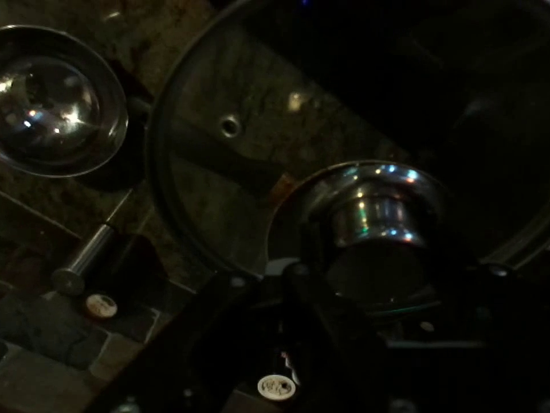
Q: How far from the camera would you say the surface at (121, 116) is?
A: About 365 millimeters.
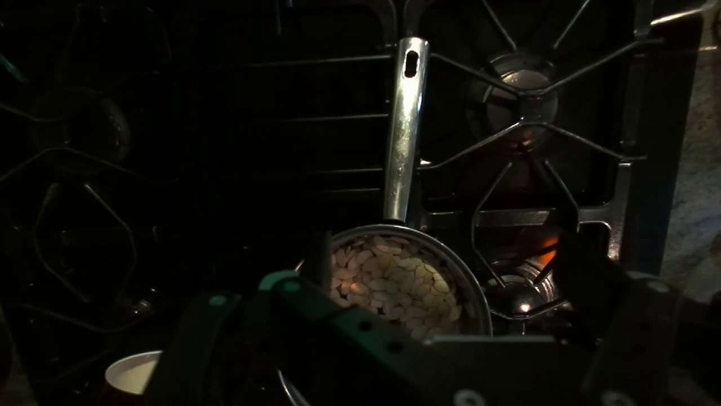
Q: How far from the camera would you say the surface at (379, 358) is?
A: About 81 millimeters.
